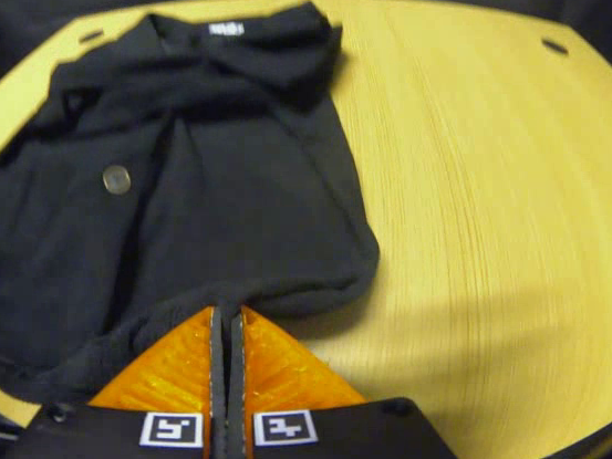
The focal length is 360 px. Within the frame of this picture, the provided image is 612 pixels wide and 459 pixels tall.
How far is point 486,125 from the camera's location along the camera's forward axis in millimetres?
330

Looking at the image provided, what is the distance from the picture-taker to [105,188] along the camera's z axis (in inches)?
9.80

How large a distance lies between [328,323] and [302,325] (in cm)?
1.6

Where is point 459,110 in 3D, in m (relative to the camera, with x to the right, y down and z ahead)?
(0.171, -0.136, 0.347)

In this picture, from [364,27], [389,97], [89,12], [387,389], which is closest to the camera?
[387,389]

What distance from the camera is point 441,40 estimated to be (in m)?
0.456

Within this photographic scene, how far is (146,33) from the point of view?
43.1 cm

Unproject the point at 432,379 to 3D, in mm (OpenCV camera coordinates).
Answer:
(82, 103, 195)

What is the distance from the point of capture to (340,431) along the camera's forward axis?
7.3cm

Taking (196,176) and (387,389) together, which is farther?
(196,176)

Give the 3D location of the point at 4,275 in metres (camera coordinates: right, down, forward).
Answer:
(-0.219, 0.047, 0.202)

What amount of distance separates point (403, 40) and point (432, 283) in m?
0.407

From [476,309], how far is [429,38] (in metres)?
0.452

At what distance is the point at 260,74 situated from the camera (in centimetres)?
30.3

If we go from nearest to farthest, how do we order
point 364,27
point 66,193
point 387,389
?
point 387,389
point 66,193
point 364,27

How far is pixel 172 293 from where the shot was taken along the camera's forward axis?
216 millimetres

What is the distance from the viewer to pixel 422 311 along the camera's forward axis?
220 millimetres

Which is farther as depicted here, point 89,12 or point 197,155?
point 89,12

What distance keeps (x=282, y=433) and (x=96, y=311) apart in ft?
0.568

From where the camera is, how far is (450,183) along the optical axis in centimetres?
28.4

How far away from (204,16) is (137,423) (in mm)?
688

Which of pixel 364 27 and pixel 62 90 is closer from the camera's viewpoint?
pixel 62 90

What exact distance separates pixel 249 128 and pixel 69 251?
194 millimetres
